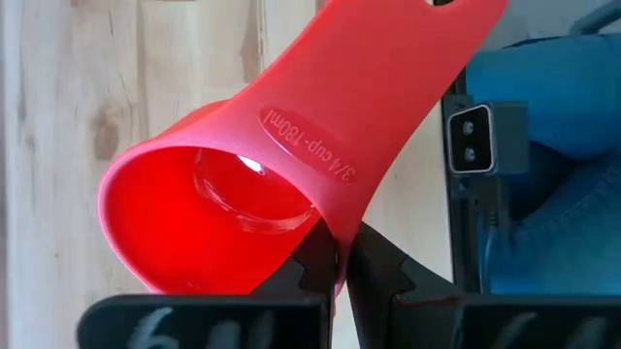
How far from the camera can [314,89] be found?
87 millimetres

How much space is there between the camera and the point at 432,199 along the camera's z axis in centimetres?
24.2

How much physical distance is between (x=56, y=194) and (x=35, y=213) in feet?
0.062

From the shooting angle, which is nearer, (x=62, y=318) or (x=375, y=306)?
(x=375, y=306)

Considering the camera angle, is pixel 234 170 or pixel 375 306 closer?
pixel 375 306

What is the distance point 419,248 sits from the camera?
240 mm

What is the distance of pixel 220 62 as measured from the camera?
232 millimetres

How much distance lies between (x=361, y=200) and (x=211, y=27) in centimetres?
20.5

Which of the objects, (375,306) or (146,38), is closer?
(375,306)

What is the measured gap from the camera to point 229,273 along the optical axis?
0.118 meters

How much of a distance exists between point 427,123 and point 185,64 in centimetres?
18.8

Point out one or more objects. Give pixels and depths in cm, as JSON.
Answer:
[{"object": "red measuring cup", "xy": [223, 194], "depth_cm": 13.0}]

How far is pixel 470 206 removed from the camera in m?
0.243

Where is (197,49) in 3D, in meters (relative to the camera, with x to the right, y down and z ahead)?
(-0.085, -0.094, 0.231)

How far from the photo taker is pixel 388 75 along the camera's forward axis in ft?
0.291

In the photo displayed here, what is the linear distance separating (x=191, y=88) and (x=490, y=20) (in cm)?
19.8

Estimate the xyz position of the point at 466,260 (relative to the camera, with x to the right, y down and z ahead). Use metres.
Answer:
(0.119, 0.064, 0.242)

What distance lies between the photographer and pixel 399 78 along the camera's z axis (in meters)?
0.089
